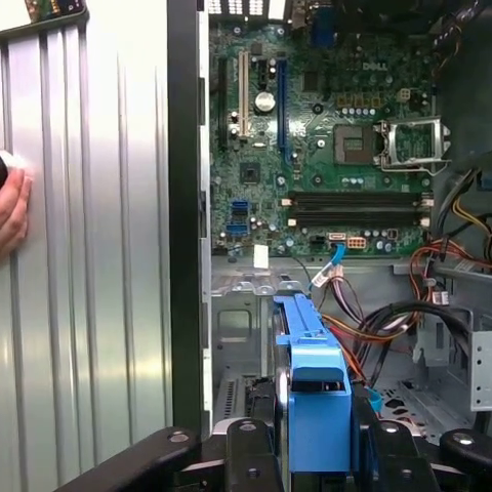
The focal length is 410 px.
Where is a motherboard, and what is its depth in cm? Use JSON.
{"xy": [306, 105], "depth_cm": 42.6}
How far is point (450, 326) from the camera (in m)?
0.362
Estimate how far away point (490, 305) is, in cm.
33.2
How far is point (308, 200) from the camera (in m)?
0.425
